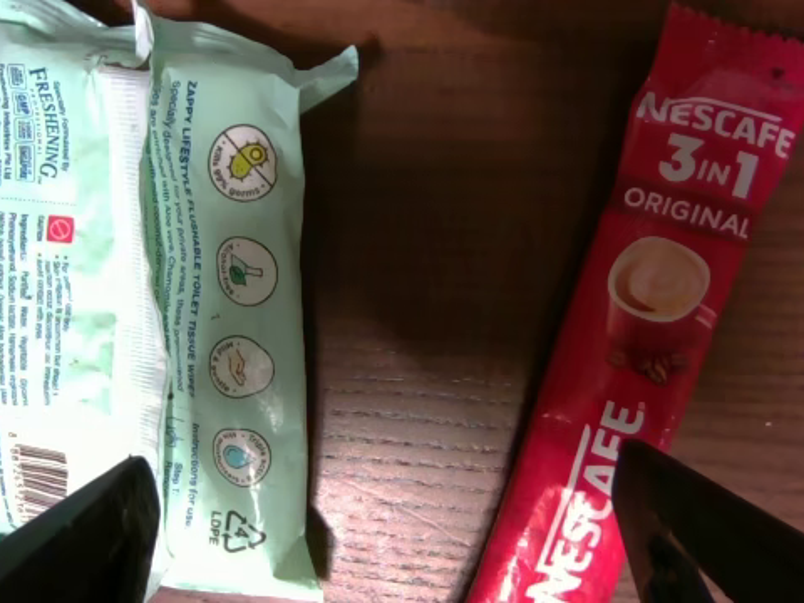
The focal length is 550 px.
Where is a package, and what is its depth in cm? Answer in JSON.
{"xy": [724, 101], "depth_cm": 10.2}
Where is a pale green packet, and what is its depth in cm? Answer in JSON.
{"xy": [230, 91], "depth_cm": 9.4}
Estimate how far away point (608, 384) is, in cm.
11.1
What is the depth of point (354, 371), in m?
0.126
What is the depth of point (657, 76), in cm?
10.3
